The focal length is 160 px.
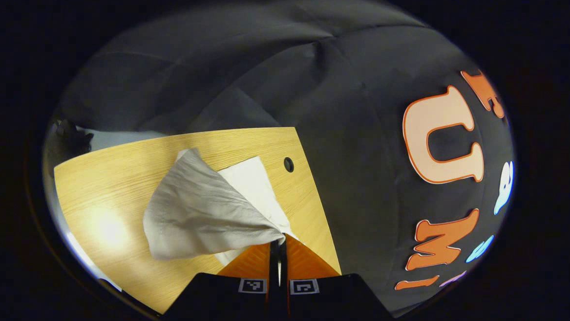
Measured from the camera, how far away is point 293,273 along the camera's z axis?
2.80 inches

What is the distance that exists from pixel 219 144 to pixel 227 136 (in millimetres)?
38

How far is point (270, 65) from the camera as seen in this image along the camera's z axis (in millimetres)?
444

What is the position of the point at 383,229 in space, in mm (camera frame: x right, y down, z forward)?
(386, 293, 461)

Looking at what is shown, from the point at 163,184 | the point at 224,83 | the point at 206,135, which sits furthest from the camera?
the point at 224,83

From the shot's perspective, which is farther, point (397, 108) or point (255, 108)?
point (255, 108)

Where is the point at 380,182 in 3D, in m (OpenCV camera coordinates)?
(0.335, 0.081, 0.471)

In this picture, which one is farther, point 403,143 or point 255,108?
point 255,108

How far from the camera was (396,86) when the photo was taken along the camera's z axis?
14.37 inches

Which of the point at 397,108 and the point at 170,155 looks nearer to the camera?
the point at 170,155

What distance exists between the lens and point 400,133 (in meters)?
0.403

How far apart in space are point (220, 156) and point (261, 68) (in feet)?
1.226

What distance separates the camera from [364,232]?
0.518m

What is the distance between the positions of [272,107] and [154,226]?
0.590m

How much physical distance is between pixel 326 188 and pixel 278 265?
565 mm

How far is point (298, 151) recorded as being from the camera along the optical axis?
62.7 centimetres

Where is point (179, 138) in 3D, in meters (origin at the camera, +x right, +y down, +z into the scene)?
(-0.225, -0.058, 0.278)

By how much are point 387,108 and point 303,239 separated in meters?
0.601

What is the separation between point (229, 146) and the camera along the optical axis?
0.389 m

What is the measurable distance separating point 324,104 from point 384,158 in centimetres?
30.3

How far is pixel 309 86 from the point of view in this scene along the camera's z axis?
1.658 ft

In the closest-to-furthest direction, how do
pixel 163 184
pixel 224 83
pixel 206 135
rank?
pixel 163 184 → pixel 206 135 → pixel 224 83

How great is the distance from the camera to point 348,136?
0.526 m
